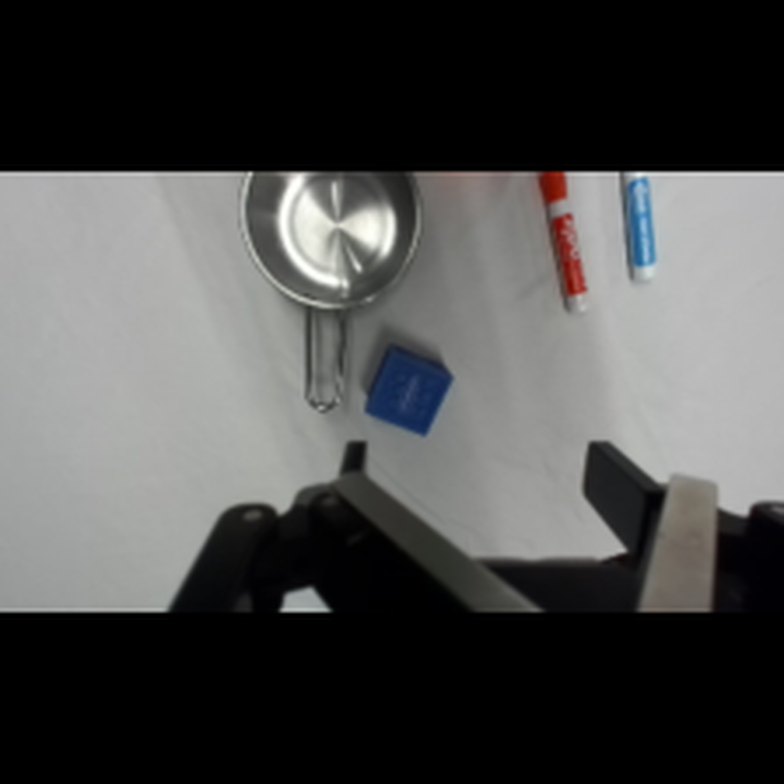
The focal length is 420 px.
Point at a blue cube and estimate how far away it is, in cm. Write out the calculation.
Location: (407, 386)
Opposite edges: (377, 377), (439, 401)
Apparent size = sqrt((439 - 377)^2 + (401 - 377)^2) = 66 px
True size ≈ 5.5 cm
Distance = focal length * true size / apparent size = 420 * 5.5 / 66 = 35.0 cm
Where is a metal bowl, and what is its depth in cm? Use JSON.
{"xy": [330, 232], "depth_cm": 36.0}
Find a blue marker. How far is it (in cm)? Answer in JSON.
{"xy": [638, 225], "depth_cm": 35.5}
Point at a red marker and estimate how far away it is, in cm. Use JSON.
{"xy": [561, 236], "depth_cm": 35.5}
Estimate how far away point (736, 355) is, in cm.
39.9
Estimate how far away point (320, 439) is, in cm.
40.7
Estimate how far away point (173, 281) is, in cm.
36.8
